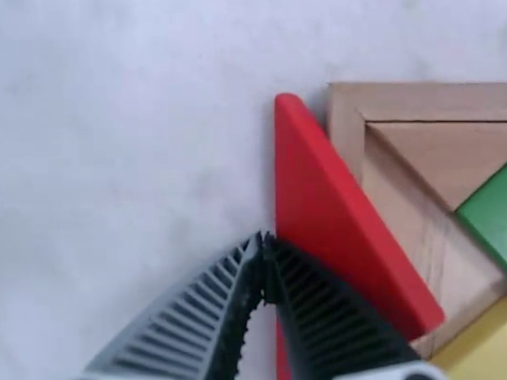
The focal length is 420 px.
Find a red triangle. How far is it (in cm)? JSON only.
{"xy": [327, 217], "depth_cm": 9.0}
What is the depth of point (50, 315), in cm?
11.7
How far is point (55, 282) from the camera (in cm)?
11.5
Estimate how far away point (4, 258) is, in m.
0.112
